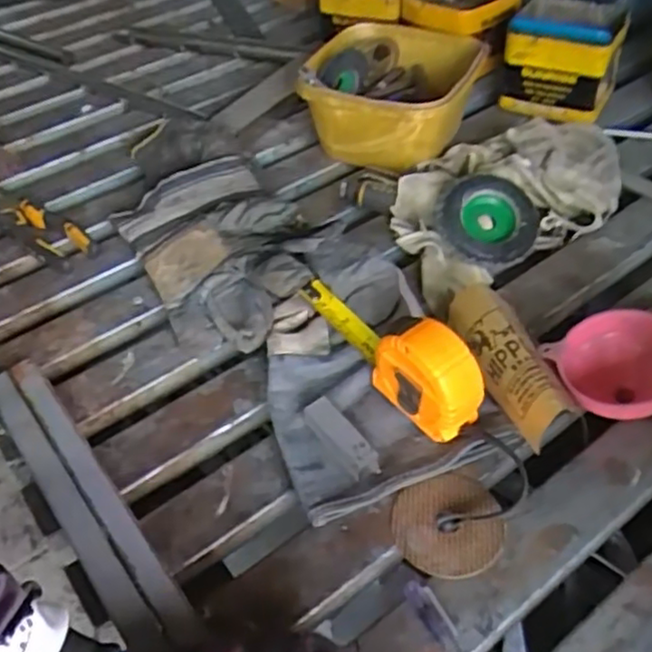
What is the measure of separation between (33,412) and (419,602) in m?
0.311

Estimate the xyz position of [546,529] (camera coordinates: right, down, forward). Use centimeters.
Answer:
(14.1, 13.0, 44.0)

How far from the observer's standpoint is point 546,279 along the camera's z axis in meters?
0.598

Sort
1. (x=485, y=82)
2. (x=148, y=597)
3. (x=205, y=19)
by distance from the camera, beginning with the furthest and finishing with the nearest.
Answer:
(x=205, y=19)
(x=485, y=82)
(x=148, y=597)

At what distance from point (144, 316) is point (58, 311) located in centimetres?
8.7

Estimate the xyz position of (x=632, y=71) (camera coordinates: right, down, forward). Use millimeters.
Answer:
(377, -312, 848)

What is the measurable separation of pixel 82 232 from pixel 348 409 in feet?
1.115

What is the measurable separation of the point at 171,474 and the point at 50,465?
0.085 metres

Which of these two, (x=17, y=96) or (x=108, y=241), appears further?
(x=17, y=96)

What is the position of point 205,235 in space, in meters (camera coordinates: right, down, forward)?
(-0.111, -0.083, 0.635)

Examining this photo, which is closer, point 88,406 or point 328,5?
point 88,406

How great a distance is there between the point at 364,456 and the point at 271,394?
9.4 centimetres

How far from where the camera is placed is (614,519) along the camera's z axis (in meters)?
0.449

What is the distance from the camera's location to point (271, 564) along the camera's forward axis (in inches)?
17.34

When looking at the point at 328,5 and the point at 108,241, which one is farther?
the point at 328,5

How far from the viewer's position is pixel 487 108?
2.639 ft

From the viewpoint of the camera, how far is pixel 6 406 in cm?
52.6

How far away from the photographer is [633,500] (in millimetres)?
455

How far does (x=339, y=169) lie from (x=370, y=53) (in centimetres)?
13.7

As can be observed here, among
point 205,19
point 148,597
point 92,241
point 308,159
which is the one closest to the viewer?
point 148,597

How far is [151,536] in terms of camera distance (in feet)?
1.501

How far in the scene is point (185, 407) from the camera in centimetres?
53.5

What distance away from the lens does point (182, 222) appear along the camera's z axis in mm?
668
